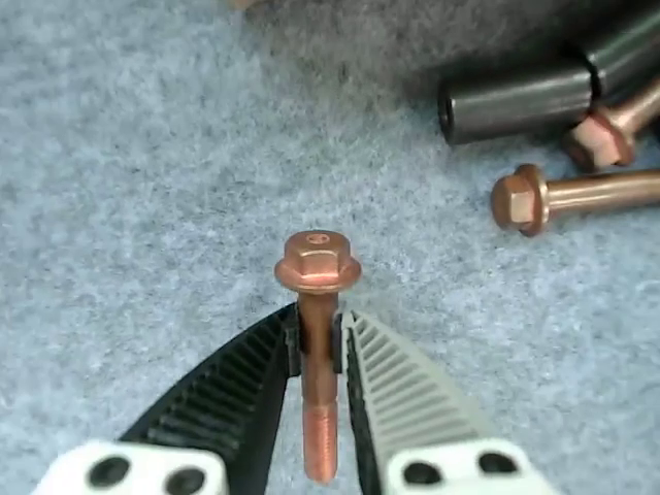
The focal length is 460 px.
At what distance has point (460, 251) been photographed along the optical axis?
0.456 ft

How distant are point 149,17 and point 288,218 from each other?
0.207 ft

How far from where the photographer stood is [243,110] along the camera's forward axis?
0.412 ft

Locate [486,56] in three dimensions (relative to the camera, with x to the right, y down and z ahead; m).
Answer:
(0.040, -0.049, 0.120)

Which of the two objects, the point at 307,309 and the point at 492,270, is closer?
the point at 307,309

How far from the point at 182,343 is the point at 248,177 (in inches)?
2.41

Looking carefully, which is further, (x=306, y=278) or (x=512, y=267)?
(x=512, y=267)

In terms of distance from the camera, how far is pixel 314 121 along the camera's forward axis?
12.6 cm

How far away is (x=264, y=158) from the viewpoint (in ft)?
0.426

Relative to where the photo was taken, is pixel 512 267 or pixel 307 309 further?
pixel 512 267

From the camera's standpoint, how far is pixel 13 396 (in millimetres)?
163

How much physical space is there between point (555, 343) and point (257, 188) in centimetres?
10.5

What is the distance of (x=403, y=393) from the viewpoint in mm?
92

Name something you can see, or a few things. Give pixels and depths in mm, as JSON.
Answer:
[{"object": "held bolt", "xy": [317, 270], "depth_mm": 106}]

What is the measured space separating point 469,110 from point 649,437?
135 millimetres

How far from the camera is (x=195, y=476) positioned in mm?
72

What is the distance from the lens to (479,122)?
113 millimetres

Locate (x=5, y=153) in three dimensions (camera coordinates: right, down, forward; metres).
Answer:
(-0.092, -0.027, 0.133)
